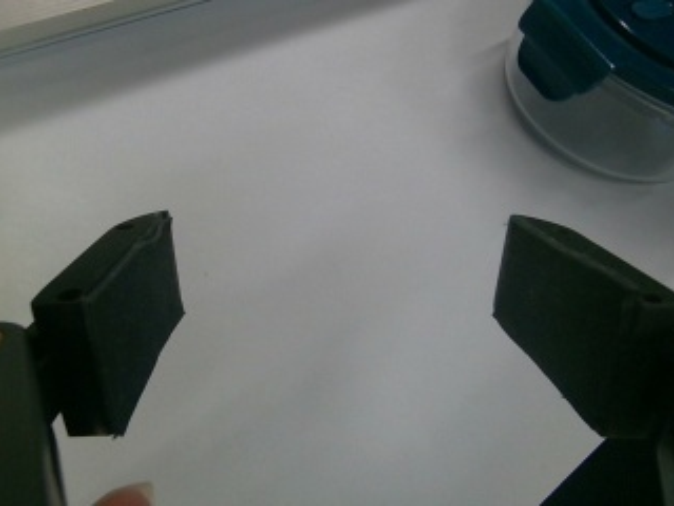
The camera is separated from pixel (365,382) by 17.7 cm.
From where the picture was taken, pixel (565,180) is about 25.3 cm away.
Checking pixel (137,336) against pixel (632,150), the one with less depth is pixel (137,336).
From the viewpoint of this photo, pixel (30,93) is 20.7 cm away.
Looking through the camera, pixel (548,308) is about 9.4 cm away.
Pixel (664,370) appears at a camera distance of 7.8 cm.
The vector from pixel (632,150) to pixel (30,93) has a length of 31.2 cm.
